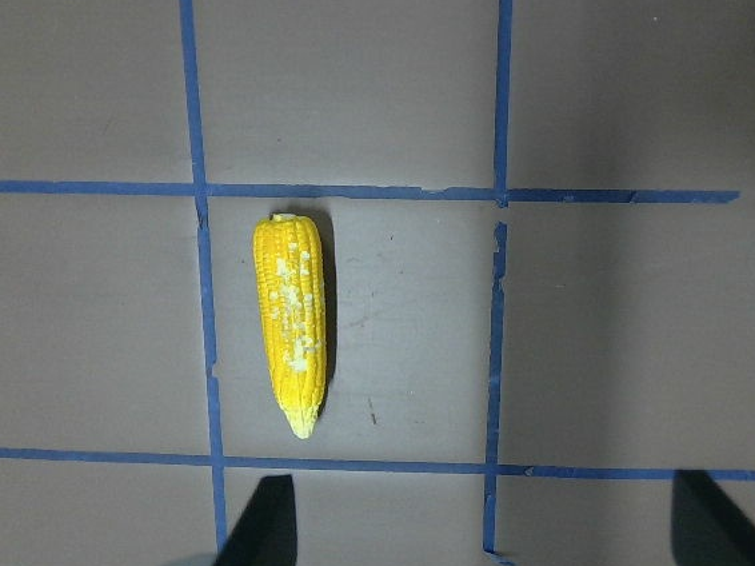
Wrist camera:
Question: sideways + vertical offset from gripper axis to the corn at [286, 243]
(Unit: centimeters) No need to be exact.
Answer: left 12, up 4

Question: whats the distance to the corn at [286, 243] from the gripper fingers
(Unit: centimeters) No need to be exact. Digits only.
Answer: 32

